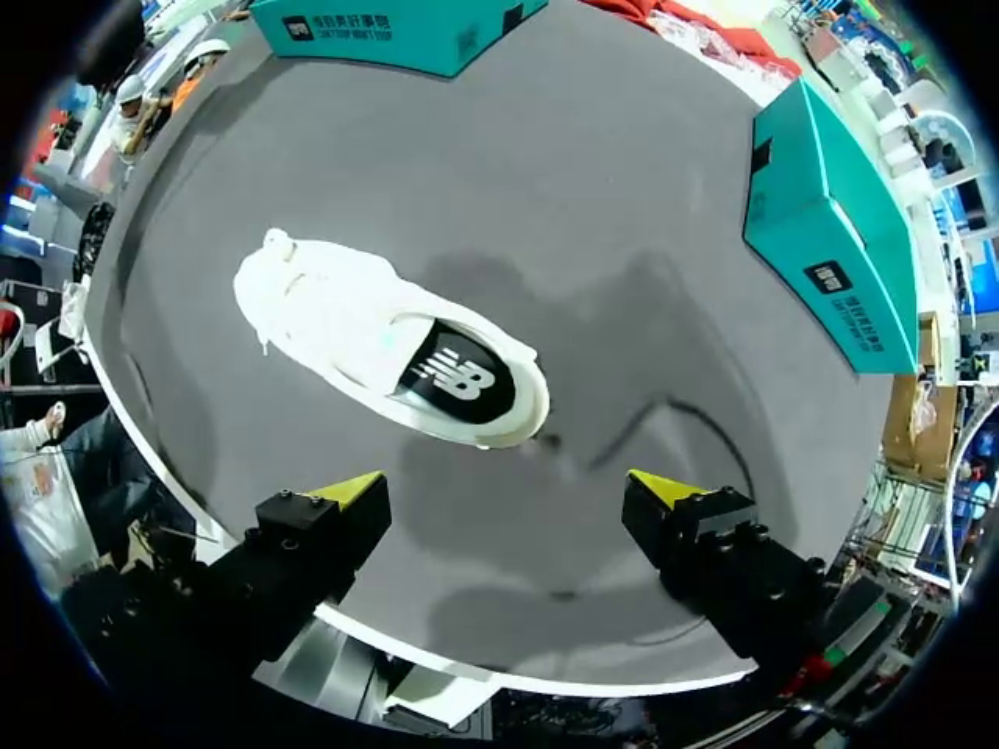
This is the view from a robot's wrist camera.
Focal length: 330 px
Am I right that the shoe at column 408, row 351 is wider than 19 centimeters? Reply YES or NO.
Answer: NO
